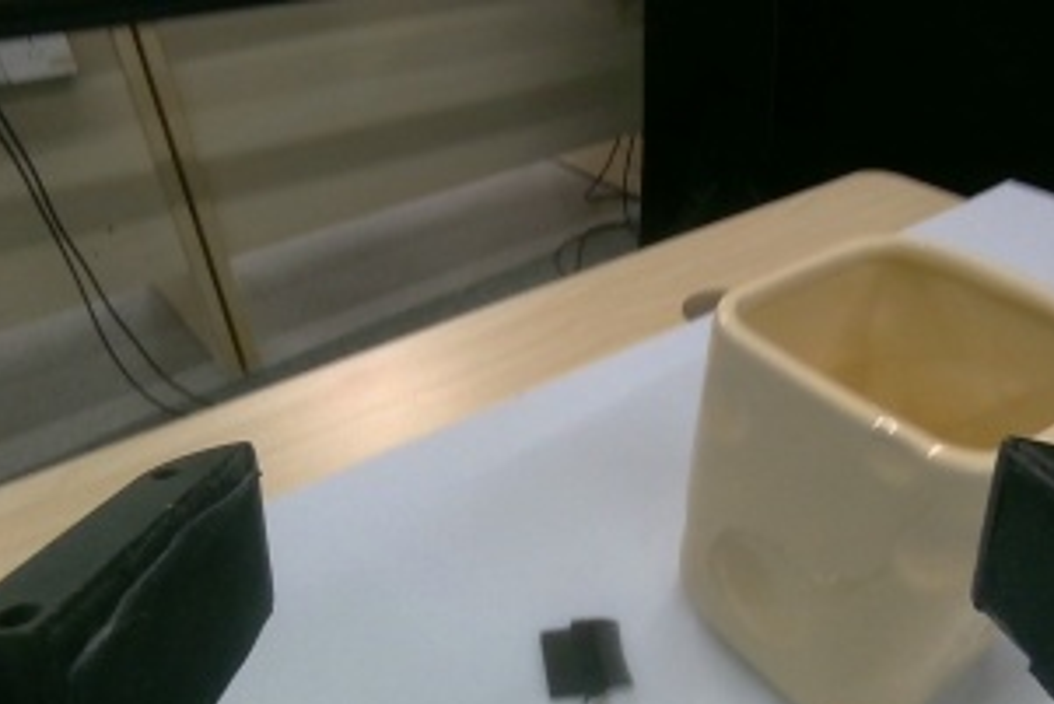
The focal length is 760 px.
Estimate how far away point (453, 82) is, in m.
1.446
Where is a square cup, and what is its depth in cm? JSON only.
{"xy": [898, 502], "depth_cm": 15.4}
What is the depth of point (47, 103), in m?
1.058
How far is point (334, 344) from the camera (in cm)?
158.8
